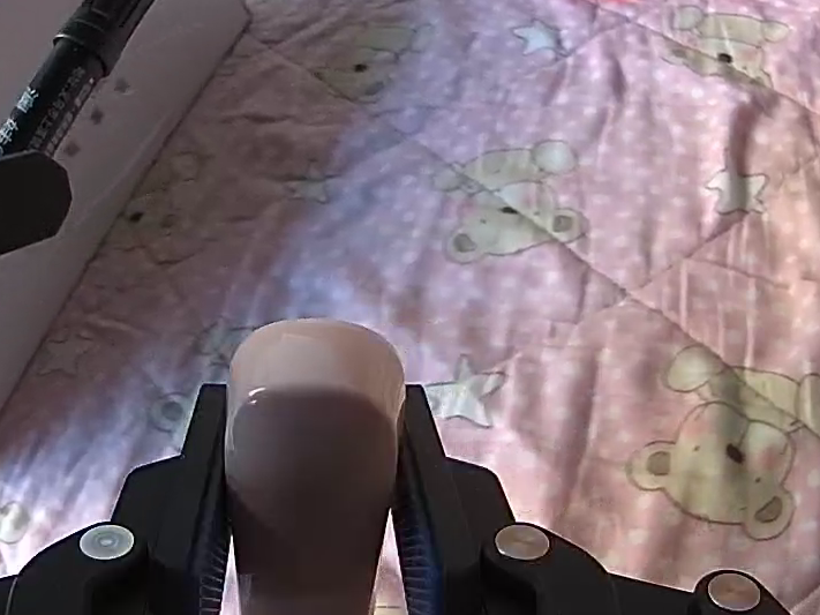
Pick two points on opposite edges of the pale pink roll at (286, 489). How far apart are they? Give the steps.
Physical size ≈ 2.2 cm
Edge pixels: (226, 485), (393, 496)
Size in pixels = sqrt((393 - 226)^2 + (496 - 485)^2) = 167 px
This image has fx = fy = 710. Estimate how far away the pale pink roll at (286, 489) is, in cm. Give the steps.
Depth = focal length * physical size / size in pixels = 710 * 2.2 / 167 = 9.4 cm
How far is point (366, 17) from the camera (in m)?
0.376
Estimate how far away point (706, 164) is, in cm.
24.0
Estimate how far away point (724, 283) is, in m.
0.209
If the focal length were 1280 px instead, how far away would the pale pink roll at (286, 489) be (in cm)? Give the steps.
Depth = focal length * physical size / size in pixels = 1280 * 2.2 / 167 = 16.9 cm
